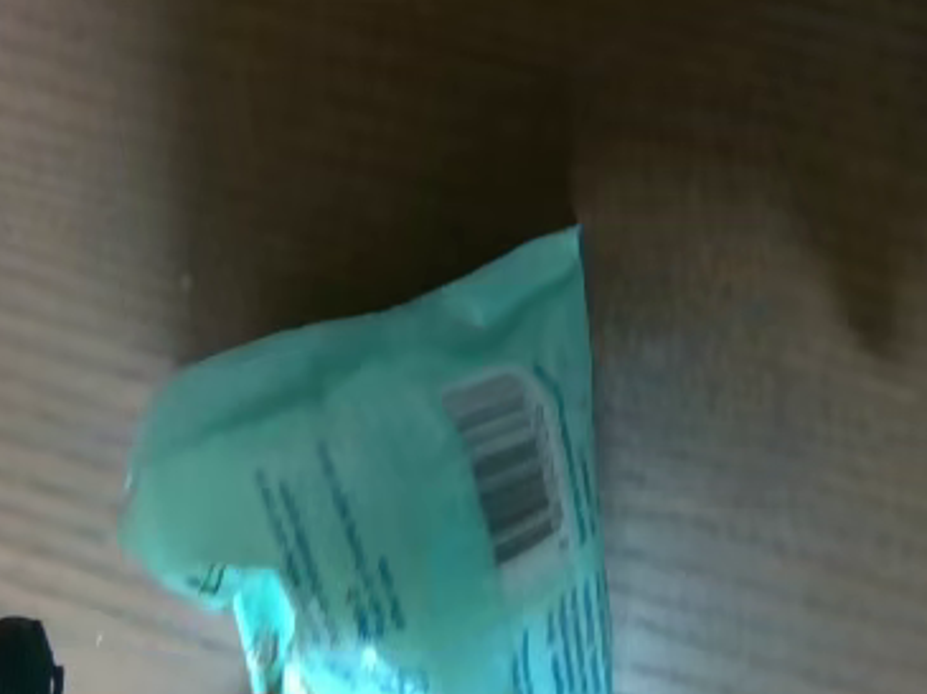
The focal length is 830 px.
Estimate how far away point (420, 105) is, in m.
0.123
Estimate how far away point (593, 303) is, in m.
0.129
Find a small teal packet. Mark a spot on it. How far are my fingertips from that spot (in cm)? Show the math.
Where the fingertips would meet: pixel (440, 667), depth ~ 9.5 cm
Small teal packet: pixel (359, 481), depth ~ 9.9 cm
Forward = object depth - fingertip depth = 9.9 - 9.5 = 0.4 cm
Right of the fingertips ~ -1.0 cm
Down from the fingertips ~ -2.1 cm
Total distance = sqrt(forward**2 + right**2 + down**2) = sqrt(0.4**2 + (-1.0)**2 + (-2.1)**2) = 2.4 cm
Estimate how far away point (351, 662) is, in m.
0.098
